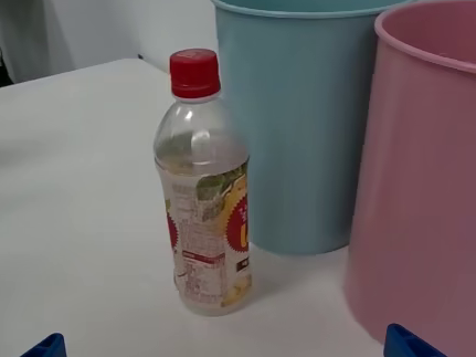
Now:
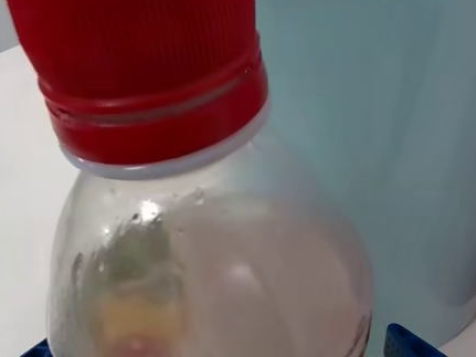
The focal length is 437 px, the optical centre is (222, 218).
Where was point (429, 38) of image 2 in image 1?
[292, 87]
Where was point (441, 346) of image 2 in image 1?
[324, 253]
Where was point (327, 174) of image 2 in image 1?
[261, 138]
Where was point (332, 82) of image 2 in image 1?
[262, 99]
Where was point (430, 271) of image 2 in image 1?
[308, 196]
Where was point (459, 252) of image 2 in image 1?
[322, 188]
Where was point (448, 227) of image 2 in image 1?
[313, 172]
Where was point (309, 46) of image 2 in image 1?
[254, 85]
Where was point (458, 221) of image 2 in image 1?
[317, 170]
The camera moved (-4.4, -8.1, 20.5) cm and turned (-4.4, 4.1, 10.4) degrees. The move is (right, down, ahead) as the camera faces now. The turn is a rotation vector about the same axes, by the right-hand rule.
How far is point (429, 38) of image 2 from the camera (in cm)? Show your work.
Match in image 1: (292, 87)
Lens distortion: small
Corrected for the turn = (292, 87) rotated by (4.4, -4.1, -10.4) degrees = (234, 43)
Disparity in x = 234 − 429 = -195 px
Pixels from centre = 234 − 222 = 12 px
Depth = (focal length × move right − pixels from centre × move ahead) / disparity = (437 × (-4.4) − 12 × 20.5) / (-195) = (-1922.8 − 246) / (-195) = -2168.8 / (-195) = 11.1 cm
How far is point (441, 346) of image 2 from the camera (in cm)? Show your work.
Match in image 1: (324, 253)
Lens distortion: small
Corrected for the turn = (324, 253) rotated by (4.4, -4.1, -10.4) degrees = (293, 203)
Disparity in x = 293 − 441 = -148 px
Pixels from centre = 293 − 222 = 71 px
Depth = (focal length × move right − pixels from centre × move ahead) / disparity = (437 × (-4.4) − 71 × 20.5) / (-148) = (-1922.8 − 1455.5) / (-148) = -3378.3 / (-148) = 22.8 cm
